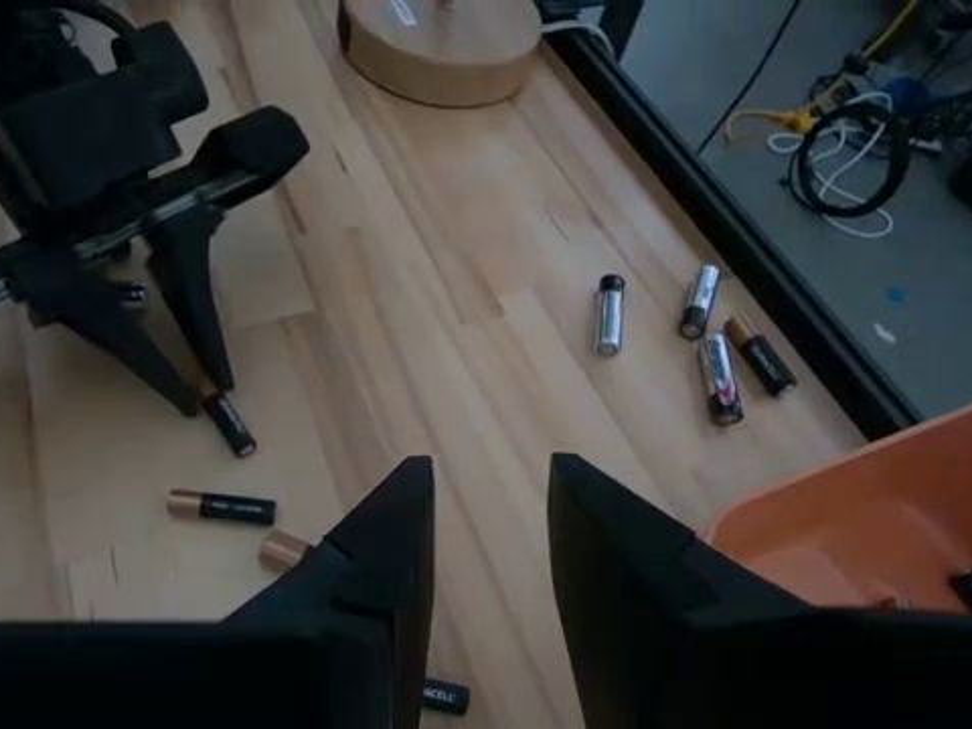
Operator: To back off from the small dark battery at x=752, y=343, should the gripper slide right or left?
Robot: Left
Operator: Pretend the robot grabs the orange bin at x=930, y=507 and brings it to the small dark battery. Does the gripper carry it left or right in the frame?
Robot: Left
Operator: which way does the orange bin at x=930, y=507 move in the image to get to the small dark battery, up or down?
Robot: Up
